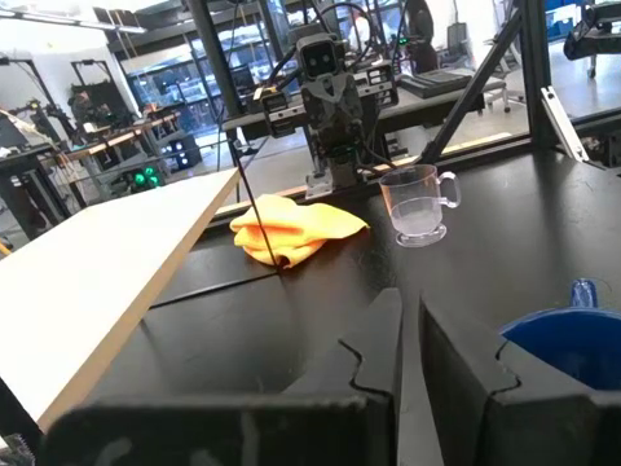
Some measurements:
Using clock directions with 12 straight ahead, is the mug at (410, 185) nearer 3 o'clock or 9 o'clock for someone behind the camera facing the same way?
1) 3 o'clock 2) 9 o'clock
1
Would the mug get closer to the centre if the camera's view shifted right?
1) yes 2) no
1
